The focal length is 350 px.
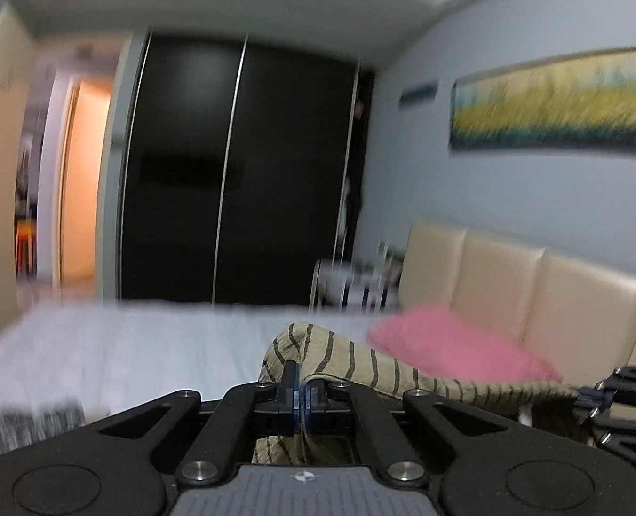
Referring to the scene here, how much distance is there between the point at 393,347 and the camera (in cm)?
103.3

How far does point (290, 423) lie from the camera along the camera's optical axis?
0.309 ft

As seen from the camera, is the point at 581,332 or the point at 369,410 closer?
the point at 369,410

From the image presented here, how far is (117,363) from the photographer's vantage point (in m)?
0.825

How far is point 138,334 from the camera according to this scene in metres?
1.021

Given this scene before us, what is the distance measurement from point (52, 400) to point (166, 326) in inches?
22.01

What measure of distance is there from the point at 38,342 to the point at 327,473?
1173 mm

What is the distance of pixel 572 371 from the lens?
0.749 meters

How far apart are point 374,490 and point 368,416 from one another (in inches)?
1.11

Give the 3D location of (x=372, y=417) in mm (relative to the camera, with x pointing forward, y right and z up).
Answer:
(81, 14, -40)

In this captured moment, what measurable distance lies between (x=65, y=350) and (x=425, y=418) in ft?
3.570

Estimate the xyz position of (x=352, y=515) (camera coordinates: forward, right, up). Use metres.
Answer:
(0.047, 0.006, -0.043)

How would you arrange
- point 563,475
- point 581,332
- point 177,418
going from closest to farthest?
point 563,475 < point 177,418 < point 581,332

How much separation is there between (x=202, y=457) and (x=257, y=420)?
31 mm

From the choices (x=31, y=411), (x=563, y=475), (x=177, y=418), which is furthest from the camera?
(x=31, y=411)

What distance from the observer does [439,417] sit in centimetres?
7.9

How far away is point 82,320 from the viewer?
103.3 cm

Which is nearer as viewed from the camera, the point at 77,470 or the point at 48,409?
the point at 77,470

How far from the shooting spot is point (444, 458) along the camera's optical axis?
6.6 cm

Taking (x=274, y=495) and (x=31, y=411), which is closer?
(x=274, y=495)

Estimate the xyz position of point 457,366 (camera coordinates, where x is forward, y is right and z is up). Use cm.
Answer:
(90.1, 40.2, -30.2)

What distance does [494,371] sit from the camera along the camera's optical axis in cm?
86.5

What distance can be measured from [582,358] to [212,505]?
1.042m
